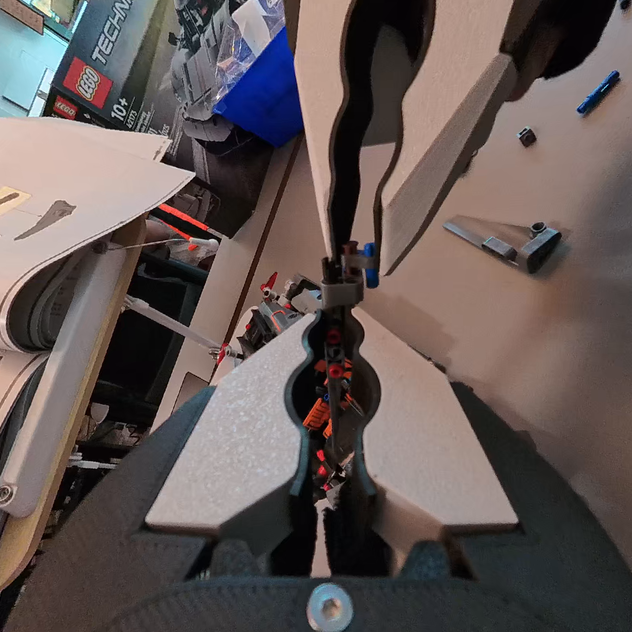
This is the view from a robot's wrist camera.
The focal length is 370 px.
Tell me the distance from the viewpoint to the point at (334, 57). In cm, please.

It's 11.8 centimeters away.

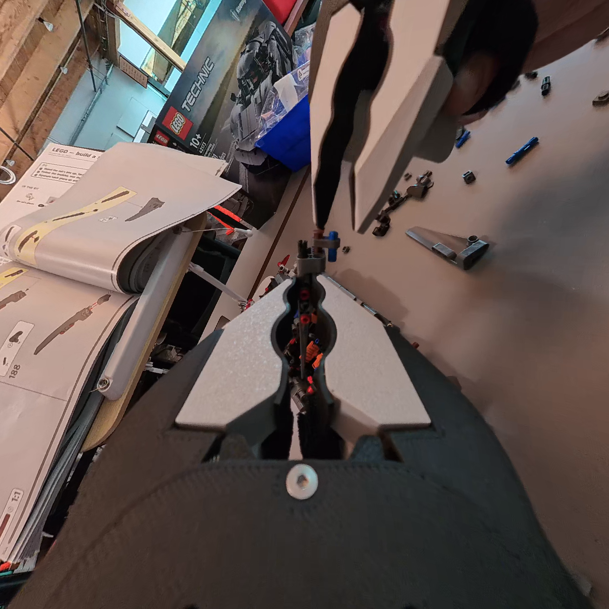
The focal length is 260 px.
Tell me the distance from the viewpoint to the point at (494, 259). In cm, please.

It's 20.2 centimeters away.

